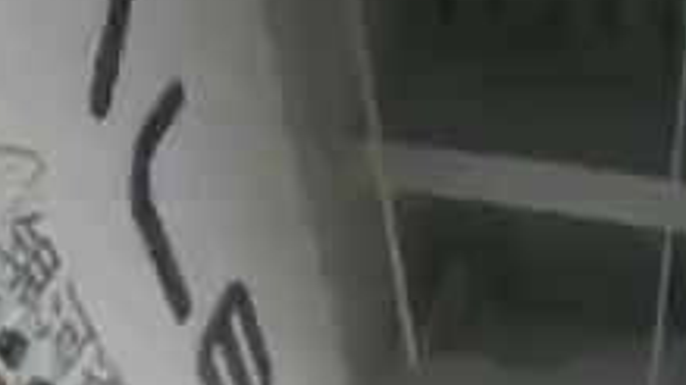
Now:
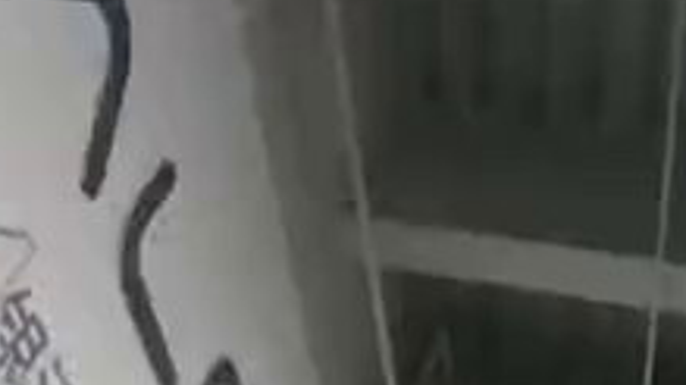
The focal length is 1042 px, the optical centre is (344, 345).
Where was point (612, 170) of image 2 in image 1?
[628, 88]
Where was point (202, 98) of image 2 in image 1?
[210, 17]
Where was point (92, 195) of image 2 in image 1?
[100, 116]
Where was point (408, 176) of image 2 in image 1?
[421, 97]
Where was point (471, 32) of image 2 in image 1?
out of view
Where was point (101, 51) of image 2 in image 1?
out of view
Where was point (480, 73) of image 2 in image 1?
out of view
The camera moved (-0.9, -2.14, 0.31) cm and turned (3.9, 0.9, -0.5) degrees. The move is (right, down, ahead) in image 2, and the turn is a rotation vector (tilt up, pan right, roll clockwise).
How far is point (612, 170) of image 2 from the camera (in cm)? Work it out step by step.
Match in image 1: (628, 88)
Lens distortion: small
Corrected for the turn = (628, 88) rotated by (-3.9, -0.9, 0.5) degrees = (608, 165)
Disparity in y = 165 - 170 = -5 px, too small to triangulate
Depth ~ 387.8 cm
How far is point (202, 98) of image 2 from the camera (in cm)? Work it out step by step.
Match in image 1: (210, 17)
Lens distortion: small
Corrected for the turn = (210, 17) rotated by (-3.9, -0.9, 0.5) degrees = (199, 92)
Disparity in y = 92 - 98 = -6 px, too small to triangulate
Depth ~ 290.3 cm
